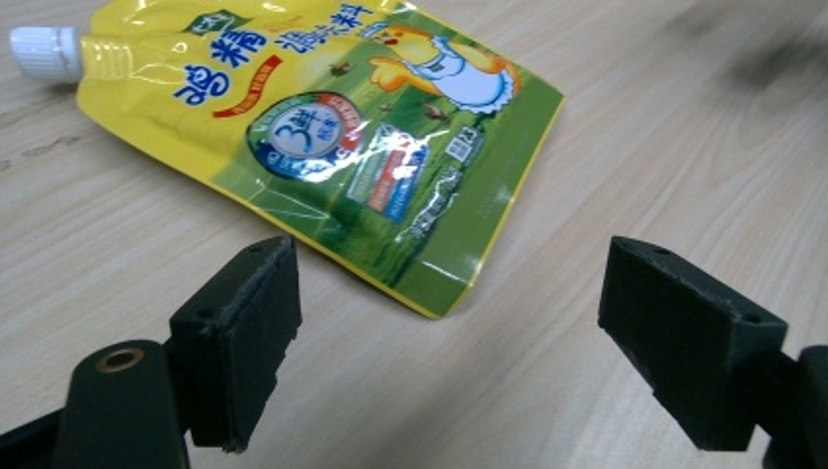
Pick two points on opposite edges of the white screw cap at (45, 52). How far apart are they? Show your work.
Physical span ~ 2.0 cm
Edge pixels: (45, 28), (45, 81)
Span in pixels = 81 - 28 = 53 px
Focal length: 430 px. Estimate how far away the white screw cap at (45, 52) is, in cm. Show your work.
Depth = focal length * physical span / span in pixels = 430 * 2.0 / 53 = 16.2 cm
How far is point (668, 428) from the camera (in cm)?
13.9
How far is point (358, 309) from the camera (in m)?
0.148
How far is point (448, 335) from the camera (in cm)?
14.7
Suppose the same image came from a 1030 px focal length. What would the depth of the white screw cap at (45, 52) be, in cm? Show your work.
Depth = focal length * physical span / span in pixels = 1030 * 2.0 / 53 = 38.9 cm
